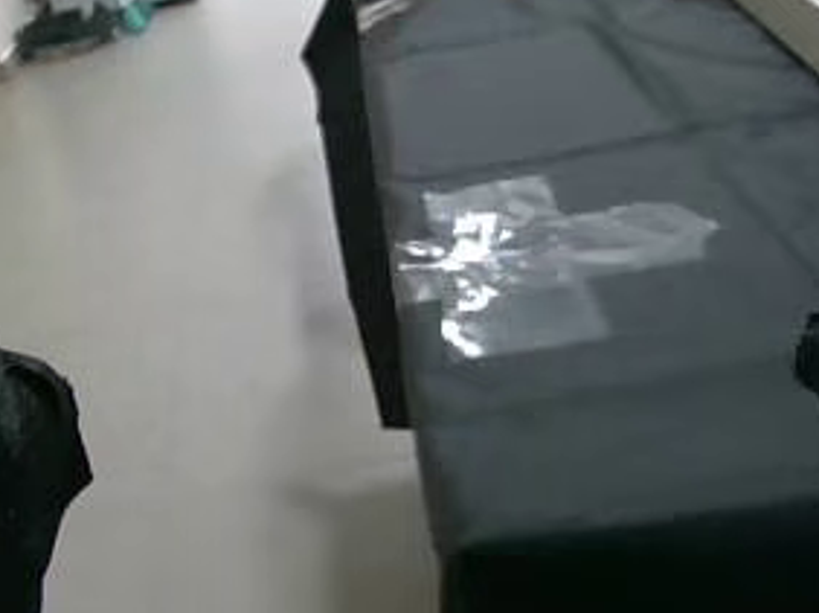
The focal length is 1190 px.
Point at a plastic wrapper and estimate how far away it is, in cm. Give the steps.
Location: (506, 262)
Endpoints: (398, 285), (713, 232)
Span in pixels = √((713 - 398)² + (285 - 232)²) = 319 px
Real span ≈ 12.2 cm
Depth = focal length · real span / span in pixels = 1190 · 12.2 / 319 = 45.5 cm
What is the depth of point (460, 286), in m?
0.453
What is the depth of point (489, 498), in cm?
33.7
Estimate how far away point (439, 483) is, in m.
0.351
